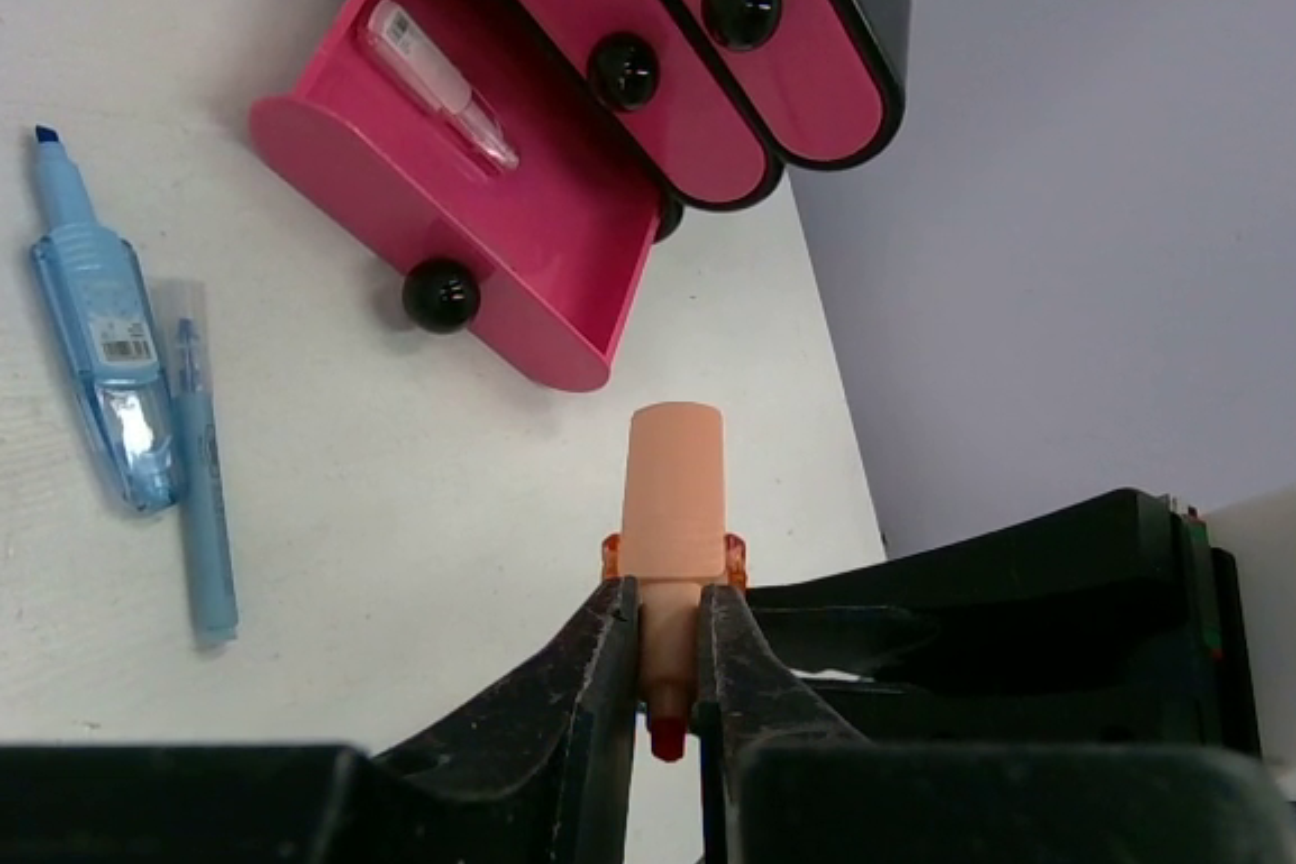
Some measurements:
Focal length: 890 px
What length does the blue correction pen near (x=86, y=270) have? Measure in inches.
It's about 4.6 inches long.
Which object, the blue correction pen near (x=86, y=270) or the small pastel-orange pen near (x=670, y=535), has more distance to the camera?
It would be the blue correction pen.
Checking: how far is the blue correction pen near (x=86, y=270) from the small pastel-orange pen near (x=670, y=535)? Measure in inches.
Somewhere around 8.4 inches.
